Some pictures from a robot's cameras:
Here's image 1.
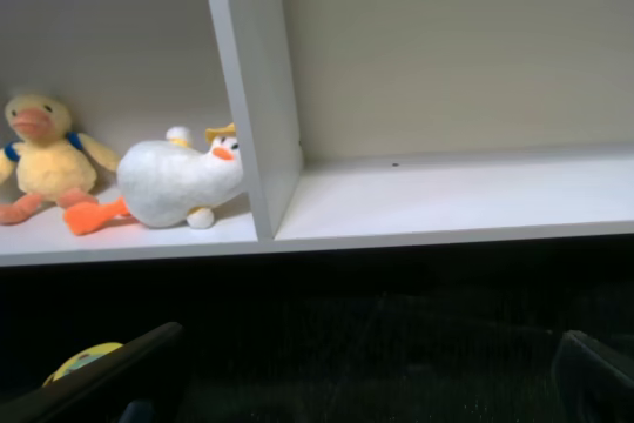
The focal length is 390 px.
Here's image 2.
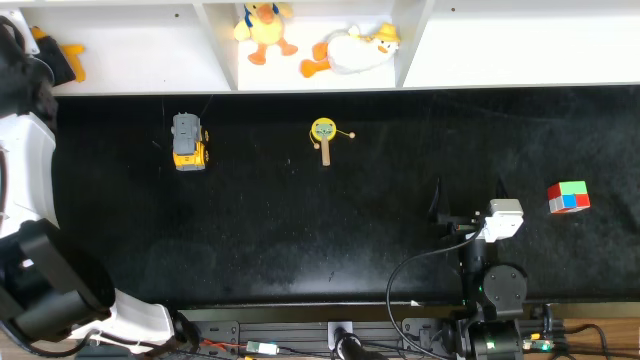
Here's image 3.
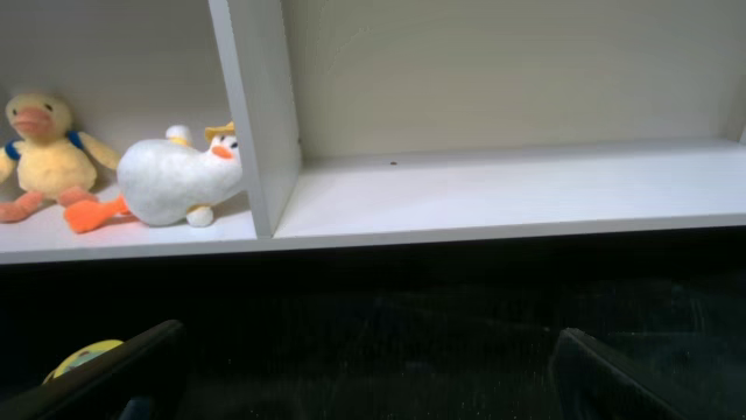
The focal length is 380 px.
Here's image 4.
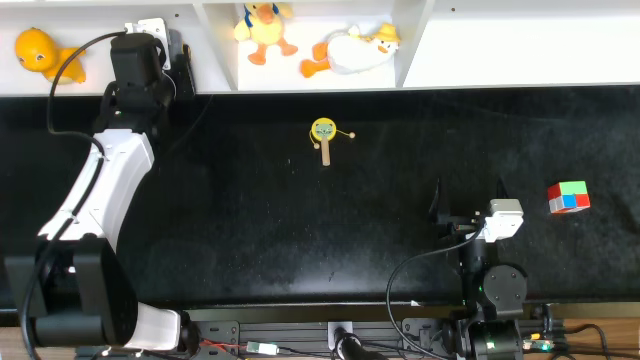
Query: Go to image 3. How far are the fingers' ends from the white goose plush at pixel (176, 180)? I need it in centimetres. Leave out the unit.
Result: 27.4
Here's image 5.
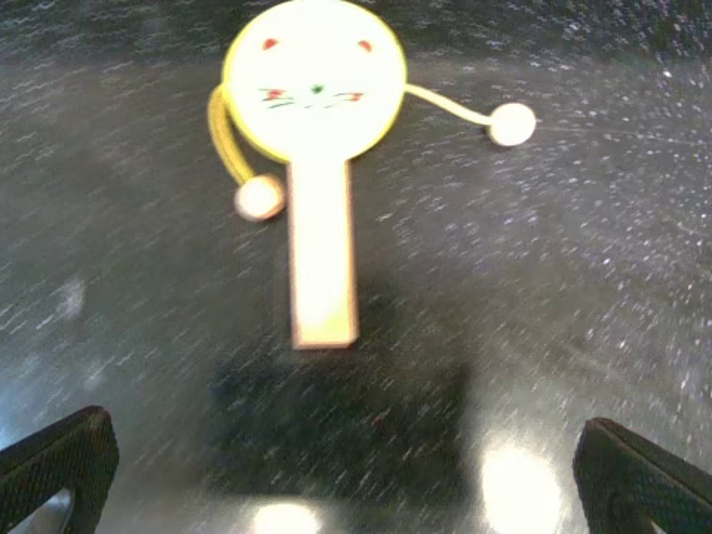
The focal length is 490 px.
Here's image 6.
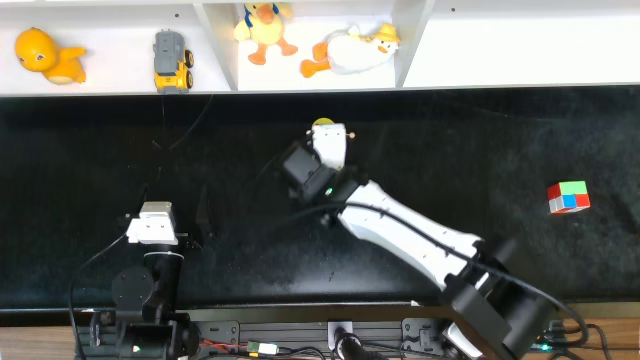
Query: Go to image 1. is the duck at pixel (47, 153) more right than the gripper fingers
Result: Nope.
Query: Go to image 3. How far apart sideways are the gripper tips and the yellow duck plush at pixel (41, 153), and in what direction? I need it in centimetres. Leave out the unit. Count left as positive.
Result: 33.5
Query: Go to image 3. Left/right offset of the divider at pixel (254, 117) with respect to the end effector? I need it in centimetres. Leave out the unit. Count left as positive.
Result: 9.1
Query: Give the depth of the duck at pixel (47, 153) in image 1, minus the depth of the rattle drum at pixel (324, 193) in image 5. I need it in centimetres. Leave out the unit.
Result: 24.7
